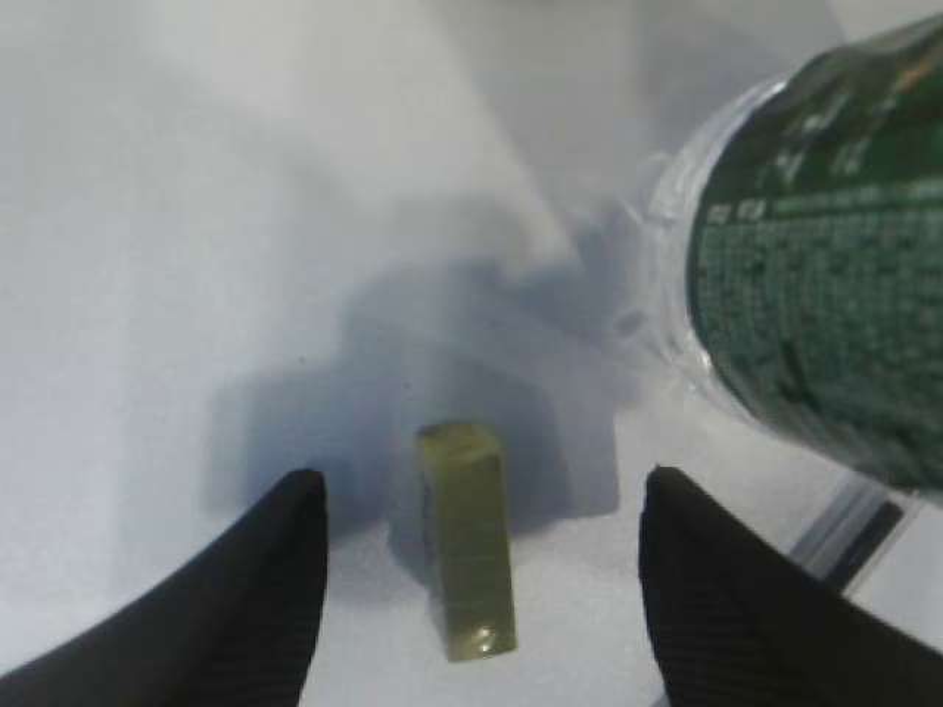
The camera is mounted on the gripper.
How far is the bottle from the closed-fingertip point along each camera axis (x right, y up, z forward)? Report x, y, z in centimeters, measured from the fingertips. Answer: (3.1, 4.3, -4.5)
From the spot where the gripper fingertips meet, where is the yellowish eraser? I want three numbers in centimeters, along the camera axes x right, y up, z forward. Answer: (-0.4, 1.3, -1.1)
